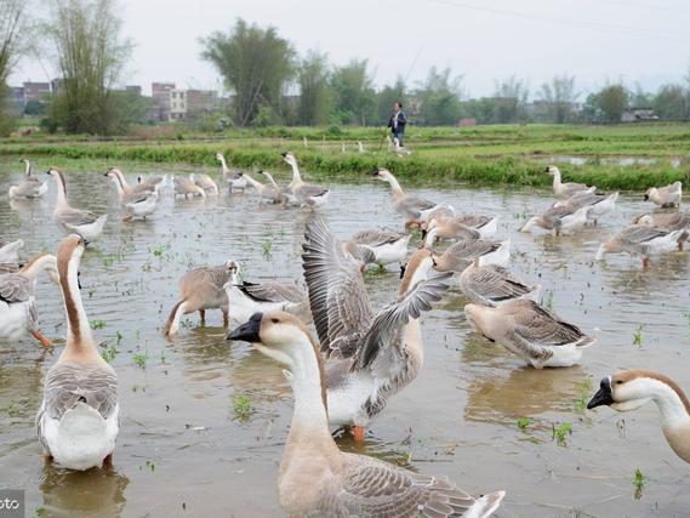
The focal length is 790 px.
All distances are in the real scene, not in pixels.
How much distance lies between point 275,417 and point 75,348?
5.28 ft

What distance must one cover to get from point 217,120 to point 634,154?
41708 mm

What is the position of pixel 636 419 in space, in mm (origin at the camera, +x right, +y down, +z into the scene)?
(2257, 1242, 6153)

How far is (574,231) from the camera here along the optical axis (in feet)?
50.5

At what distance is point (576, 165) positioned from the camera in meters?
23.6

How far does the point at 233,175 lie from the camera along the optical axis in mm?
24024

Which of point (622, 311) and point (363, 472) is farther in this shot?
point (622, 311)

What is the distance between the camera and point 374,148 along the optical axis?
38.0 m

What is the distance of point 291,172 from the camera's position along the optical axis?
29.7 m

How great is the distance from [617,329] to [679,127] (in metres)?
52.9

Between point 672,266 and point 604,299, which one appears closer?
point 604,299

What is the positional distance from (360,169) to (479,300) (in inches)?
777

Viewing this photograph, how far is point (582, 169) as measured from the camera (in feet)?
74.1

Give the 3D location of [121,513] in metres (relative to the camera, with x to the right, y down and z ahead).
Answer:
(-1.31, 1.50, 4.65)

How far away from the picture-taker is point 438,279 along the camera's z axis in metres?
4.71

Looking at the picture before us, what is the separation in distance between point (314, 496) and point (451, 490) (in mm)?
692

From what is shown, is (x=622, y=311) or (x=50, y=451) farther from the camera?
(x=622, y=311)

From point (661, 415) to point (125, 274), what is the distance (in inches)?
333

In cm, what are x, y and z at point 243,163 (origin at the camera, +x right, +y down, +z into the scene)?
(-431, -406, 3347)

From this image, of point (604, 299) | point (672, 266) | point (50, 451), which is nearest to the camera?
point (50, 451)

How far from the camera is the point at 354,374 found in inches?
216

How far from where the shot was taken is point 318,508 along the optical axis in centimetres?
388

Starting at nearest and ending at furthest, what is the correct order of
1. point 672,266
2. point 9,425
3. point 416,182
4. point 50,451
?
point 50,451 < point 9,425 < point 672,266 < point 416,182
